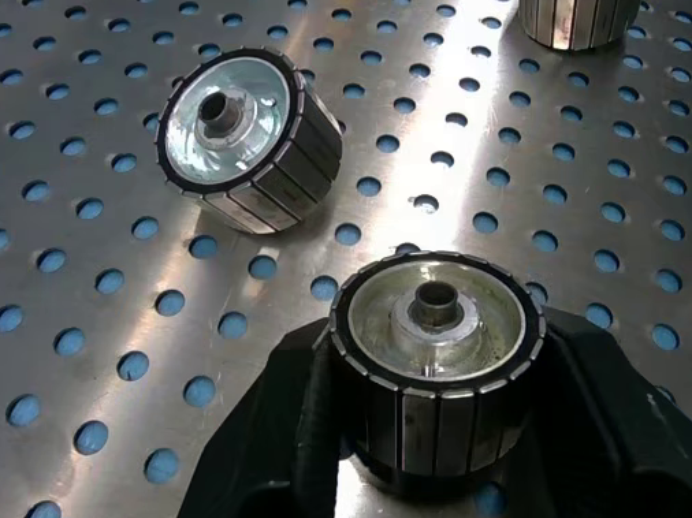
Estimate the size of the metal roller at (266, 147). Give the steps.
Real size ≈ 4.1 cm
Opposite edges: (178, 86), (327, 190)
Size in pixels = √((327 − 178)² + (190 − 86)²) = 182 px
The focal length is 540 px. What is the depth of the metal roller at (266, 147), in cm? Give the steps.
Distance = focal length × real size / size in pixels = 540 × 4.1 / 182 = 12.2 cm
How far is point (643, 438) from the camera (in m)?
0.067
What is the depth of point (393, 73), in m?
0.154
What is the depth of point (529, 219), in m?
0.131
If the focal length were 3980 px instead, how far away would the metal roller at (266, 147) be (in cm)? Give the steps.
Distance = focal length × real size / size in pixels = 3980 × 4.1 / 182 = 89.7 cm
